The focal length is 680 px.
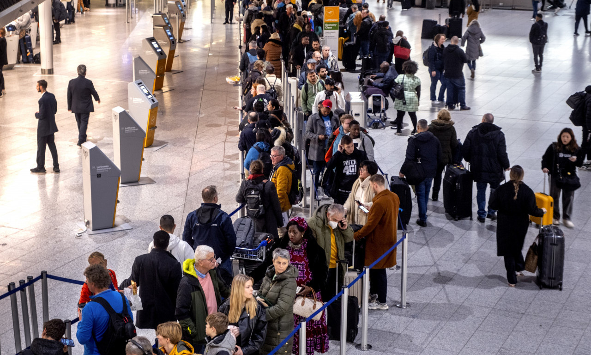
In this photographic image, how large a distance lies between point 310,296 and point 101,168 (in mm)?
4631

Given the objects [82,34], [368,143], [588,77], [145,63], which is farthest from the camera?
[82,34]

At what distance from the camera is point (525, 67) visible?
73.7ft

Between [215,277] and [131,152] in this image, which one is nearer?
[215,277]

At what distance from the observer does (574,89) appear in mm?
19438

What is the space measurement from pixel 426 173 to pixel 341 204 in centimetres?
149

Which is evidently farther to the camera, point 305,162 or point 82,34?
point 82,34

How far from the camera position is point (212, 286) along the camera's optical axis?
6238 mm

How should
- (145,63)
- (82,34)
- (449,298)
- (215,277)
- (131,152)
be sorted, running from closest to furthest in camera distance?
(215,277)
(449,298)
(131,152)
(145,63)
(82,34)

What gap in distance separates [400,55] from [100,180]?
11.4m

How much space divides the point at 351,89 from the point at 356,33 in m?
3.58

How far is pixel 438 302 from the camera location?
8.36 metres

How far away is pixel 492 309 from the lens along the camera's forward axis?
8.20 metres

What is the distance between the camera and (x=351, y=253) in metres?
8.25

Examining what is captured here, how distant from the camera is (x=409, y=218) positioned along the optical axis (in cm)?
1027

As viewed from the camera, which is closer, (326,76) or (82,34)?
(326,76)

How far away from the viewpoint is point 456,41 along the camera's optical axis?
17.0 meters

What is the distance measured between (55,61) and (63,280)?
60.5 feet

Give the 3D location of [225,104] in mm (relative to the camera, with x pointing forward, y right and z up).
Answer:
(18672, -1923, 1999)

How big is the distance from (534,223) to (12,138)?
1098 cm

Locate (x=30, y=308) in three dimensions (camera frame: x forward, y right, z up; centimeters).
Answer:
(722, -281, -139)

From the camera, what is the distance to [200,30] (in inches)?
1326

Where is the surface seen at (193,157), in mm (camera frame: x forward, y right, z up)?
(13938, -2098, 403)
